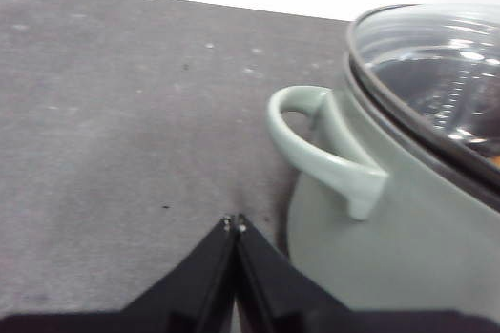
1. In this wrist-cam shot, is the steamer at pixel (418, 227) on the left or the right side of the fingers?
right
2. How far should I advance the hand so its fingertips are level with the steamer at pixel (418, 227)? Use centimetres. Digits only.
2.8
